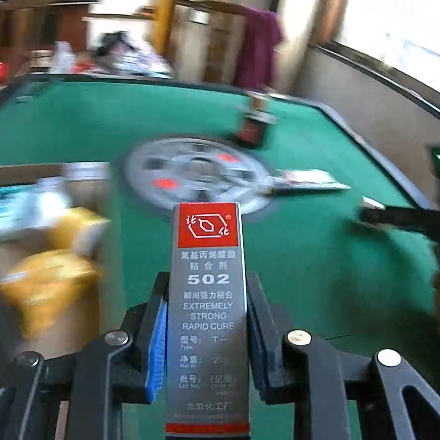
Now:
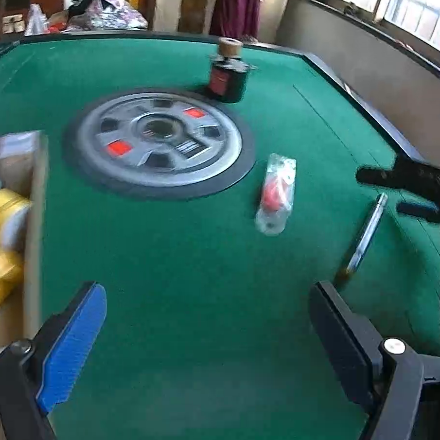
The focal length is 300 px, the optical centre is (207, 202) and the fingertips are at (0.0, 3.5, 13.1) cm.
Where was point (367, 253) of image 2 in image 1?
[375, 266]
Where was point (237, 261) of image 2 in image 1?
[272, 276]
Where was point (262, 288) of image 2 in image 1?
[295, 295]
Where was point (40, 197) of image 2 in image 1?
[117, 216]
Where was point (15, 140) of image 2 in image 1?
[83, 167]
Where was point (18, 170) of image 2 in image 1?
[89, 192]
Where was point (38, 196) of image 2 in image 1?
[115, 215]
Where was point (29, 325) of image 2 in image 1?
[110, 319]
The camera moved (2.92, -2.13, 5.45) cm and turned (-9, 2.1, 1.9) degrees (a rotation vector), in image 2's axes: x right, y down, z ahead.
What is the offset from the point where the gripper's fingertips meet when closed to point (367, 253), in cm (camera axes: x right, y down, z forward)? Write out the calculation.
Same point in image 1: (375, 266)
Lens distortion: too large to triangulate
Estimated depth ~ 26.5 cm
Right of the camera ~ 16.0 cm
Down from the camera ~ 5.1 cm
Offset = (right, down, depth) - fingertips = (16.0, 5.1, 26.5) - (0.0, 3.5, 13.1) = (16.0, 1.6, 13.4) cm
Would closing now pinch that exact spot? no
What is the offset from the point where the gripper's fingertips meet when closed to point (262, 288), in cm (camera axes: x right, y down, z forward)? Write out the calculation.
Same point in image 1: (295, 295)
Lens distortion: too large to triangulate
Estimated depth ~ 22.3 cm
Right of the camera ~ 4.2 cm
Down from the camera ~ 6.6 cm
Offset = (right, down, depth) - fingertips = (4.2, 6.6, 22.3) - (0.0, 3.5, 13.1) = (4.2, 3.1, 9.2) cm
Would closing now pinch that exact spot? no
